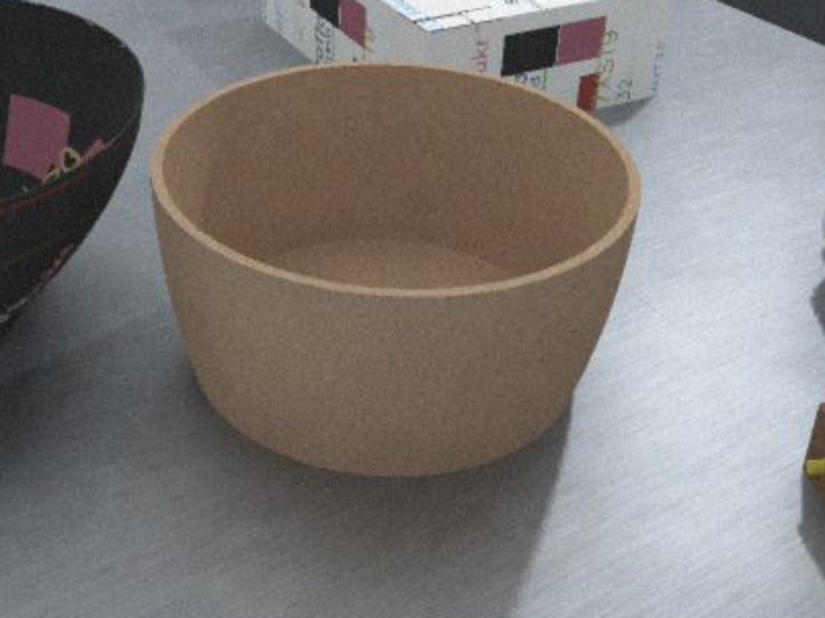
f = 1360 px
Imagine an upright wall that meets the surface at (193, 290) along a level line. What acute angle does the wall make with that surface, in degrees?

6°

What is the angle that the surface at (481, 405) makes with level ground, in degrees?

79°

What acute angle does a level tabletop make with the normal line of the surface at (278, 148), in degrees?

7°

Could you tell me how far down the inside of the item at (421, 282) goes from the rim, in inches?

3 inches

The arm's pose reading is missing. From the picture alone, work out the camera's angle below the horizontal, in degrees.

34°

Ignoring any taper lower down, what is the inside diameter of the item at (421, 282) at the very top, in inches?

7 inches

